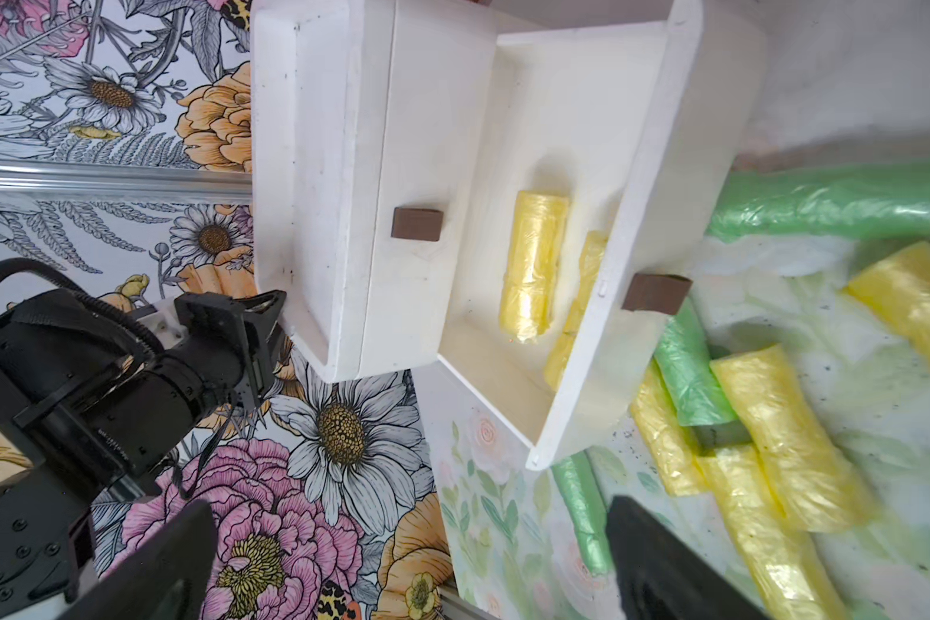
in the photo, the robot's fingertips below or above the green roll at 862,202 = Below.
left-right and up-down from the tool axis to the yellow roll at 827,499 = Right 0.24 meters, down 0.12 meters.
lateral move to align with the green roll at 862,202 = Right 0.24 meters.
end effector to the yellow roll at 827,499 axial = 0.09 meters.
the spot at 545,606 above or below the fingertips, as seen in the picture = Below.
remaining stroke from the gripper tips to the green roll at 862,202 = 0.14 meters.
